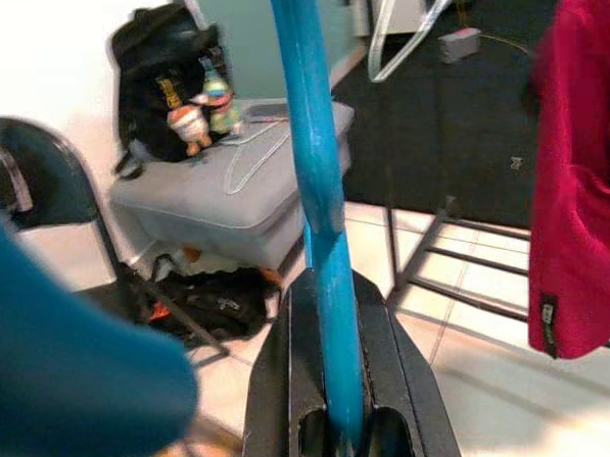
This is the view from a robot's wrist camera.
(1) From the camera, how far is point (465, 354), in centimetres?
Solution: 92.3 centimetres.
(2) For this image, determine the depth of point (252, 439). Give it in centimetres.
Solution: 6.6 centimetres.
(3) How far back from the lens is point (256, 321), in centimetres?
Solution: 108.7 centimetres.
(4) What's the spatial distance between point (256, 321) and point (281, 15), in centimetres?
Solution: 106.9 centimetres.
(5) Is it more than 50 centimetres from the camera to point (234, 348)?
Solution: Yep.
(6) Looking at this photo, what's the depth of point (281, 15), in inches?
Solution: 2.5 inches.
